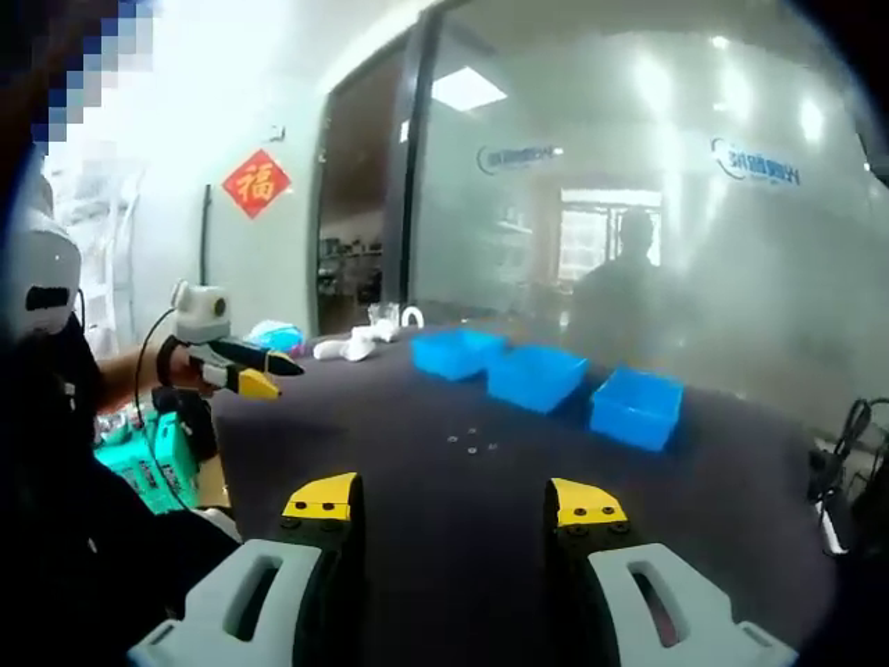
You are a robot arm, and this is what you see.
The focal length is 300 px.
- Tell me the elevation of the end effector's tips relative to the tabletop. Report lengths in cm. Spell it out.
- eleven centimetres
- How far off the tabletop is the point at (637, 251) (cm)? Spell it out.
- twenty-seven centimetres
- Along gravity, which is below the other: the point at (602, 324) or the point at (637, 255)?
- the point at (602, 324)
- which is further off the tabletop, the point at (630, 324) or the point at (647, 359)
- the point at (630, 324)
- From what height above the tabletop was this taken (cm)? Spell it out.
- nineteen centimetres
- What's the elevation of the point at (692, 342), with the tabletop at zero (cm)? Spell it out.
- ten centimetres
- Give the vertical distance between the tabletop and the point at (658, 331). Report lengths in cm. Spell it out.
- ten centimetres
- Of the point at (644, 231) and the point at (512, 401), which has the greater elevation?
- the point at (644, 231)
